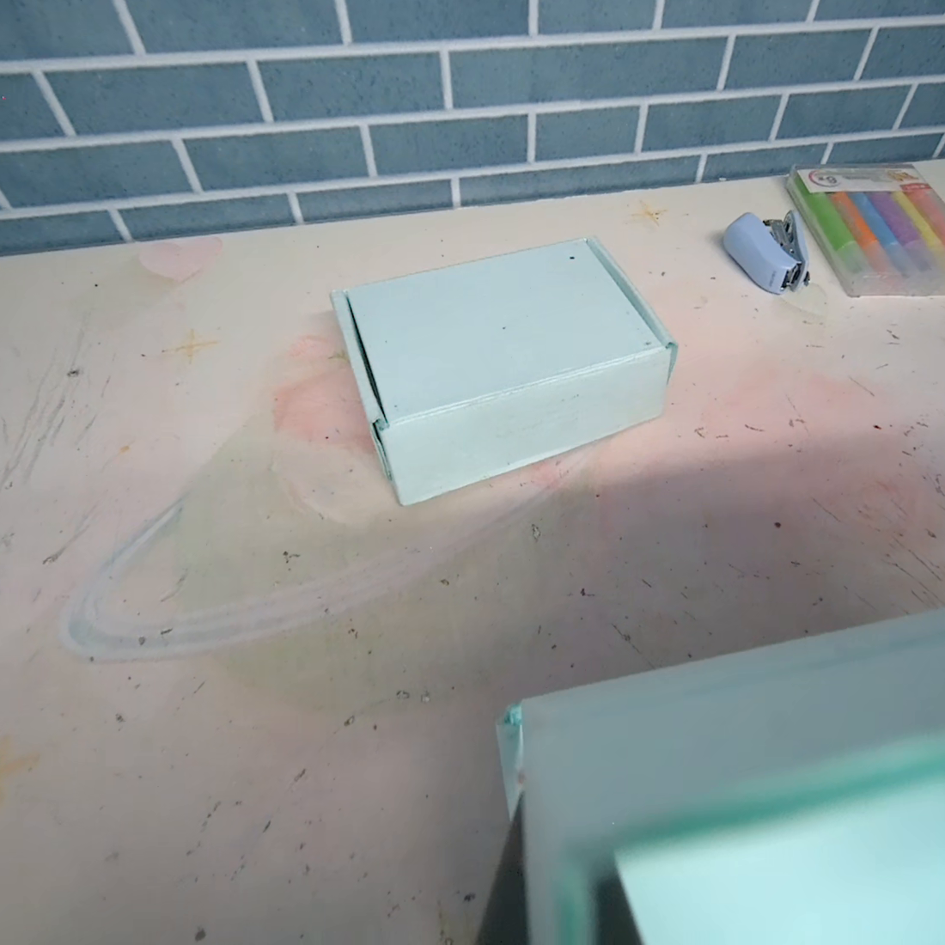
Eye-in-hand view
Question: Between the finished light blue box at (513,356) and the small blue stapler, which one is actually bigger?
Answer: the finished light blue box

Question: Which way, left or right, should the small blue stapler be dragged across the image to reach the finished light blue box at (513,356)?
Answer: left

